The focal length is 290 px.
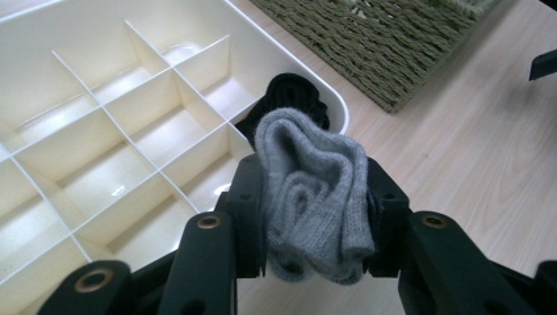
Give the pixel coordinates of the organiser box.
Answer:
(99,131)

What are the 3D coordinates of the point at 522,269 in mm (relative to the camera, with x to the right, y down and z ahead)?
(211, 98, 246)

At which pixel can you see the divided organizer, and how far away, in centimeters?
(79, 99), 24.0 centimeters

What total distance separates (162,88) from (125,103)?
0.098 ft

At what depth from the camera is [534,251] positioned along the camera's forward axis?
255 mm

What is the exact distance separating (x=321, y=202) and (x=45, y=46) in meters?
0.23

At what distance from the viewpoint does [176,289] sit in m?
0.05

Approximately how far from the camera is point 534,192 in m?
0.28

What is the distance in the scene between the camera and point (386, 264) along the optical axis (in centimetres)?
8.0

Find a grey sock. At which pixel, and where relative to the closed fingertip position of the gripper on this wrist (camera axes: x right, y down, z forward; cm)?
[313,197], offset (0.1, 0.5, -2.2)

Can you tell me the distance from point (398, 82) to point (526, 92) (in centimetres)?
20.7

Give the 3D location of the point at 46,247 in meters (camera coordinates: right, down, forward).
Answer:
(-0.158, 0.061, 0.192)

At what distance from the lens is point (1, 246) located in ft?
0.62

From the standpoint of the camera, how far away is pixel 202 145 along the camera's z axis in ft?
0.65

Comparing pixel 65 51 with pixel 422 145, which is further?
pixel 422 145

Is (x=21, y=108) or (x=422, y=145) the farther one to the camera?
(x=422, y=145)

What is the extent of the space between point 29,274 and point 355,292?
206 millimetres

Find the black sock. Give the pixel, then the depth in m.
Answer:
(289,99), 0.198 m

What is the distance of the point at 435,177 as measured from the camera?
0.27 metres

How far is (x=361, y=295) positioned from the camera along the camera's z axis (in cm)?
21.3
